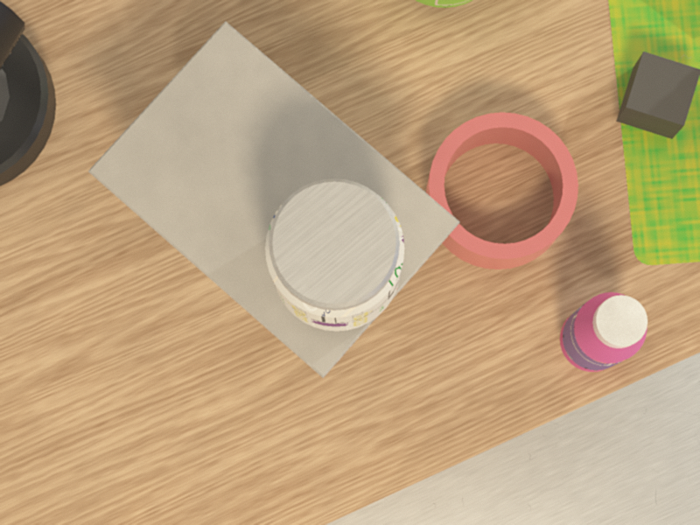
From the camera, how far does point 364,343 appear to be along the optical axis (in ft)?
3.38

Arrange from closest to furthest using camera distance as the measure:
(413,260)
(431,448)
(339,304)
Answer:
(339,304)
(413,260)
(431,448)

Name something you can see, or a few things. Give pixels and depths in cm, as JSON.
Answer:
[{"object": "bottle", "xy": [604, 332], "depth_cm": 91.2}, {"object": "cube", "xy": [658, 95], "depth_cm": 101.2}]

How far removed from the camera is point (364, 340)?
1030mm

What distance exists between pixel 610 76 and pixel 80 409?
419 mm

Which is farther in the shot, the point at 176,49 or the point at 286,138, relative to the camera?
the point at 176,49

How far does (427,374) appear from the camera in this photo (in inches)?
40.41

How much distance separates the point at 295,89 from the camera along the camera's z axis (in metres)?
0.90

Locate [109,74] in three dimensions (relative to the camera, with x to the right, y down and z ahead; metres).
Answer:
(-0.163, -0.127, 1.057)

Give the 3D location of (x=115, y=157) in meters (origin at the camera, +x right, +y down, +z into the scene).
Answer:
(-0.135, -0.060, 0.895)

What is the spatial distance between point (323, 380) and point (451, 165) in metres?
0.17

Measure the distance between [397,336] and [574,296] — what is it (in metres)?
0.12

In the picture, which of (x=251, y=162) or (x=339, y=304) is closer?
(x=339, y=304)

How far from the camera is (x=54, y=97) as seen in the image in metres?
1.05

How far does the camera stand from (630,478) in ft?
5.79

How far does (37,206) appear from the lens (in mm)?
1044

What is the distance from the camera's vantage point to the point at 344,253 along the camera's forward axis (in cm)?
78.9

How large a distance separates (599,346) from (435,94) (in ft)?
0.73
